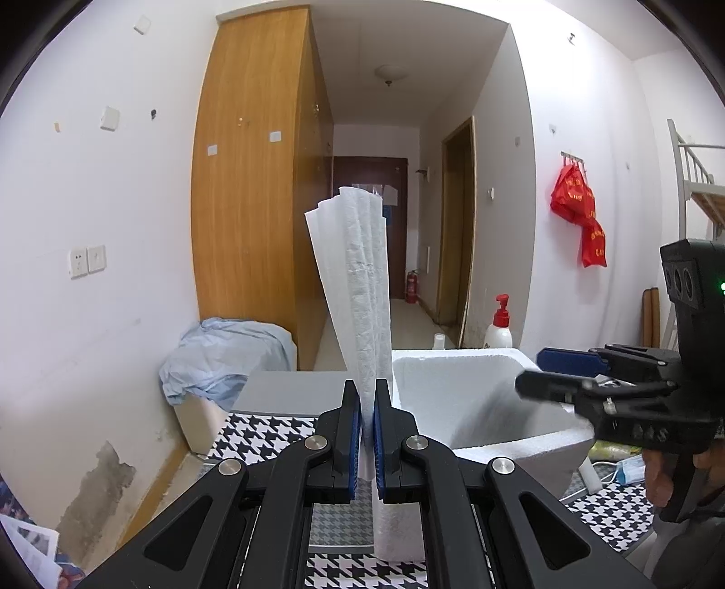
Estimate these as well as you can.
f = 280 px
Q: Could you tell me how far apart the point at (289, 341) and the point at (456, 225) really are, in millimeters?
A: 2114 mm.
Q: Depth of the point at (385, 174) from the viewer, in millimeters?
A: 3545 mm.
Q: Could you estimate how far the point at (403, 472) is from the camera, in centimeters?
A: 7.1 cm.
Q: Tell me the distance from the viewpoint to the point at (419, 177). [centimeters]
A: 351.6 cm.
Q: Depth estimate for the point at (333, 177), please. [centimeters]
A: 354.1 cm.
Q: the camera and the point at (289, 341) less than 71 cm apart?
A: Nope.
